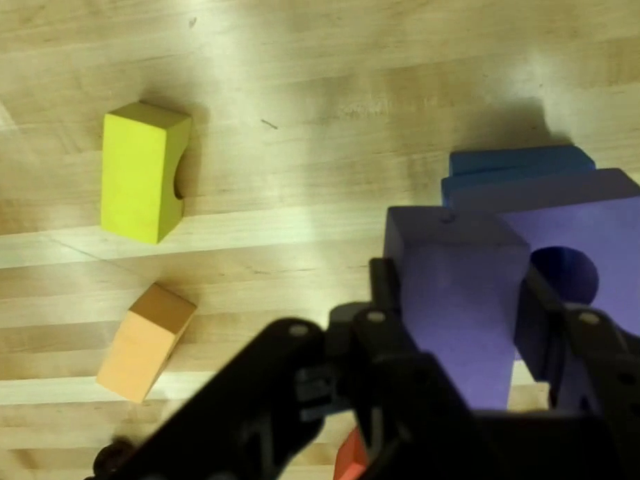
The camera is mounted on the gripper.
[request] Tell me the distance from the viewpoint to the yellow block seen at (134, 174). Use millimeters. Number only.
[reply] 307
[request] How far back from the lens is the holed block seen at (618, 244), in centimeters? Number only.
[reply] 19.3
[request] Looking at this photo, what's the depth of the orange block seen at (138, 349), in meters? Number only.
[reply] 0.367
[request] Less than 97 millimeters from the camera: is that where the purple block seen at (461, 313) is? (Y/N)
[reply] N
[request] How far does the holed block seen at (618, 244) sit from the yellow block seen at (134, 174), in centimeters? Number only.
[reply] 25.6
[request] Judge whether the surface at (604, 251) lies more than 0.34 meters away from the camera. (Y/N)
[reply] N
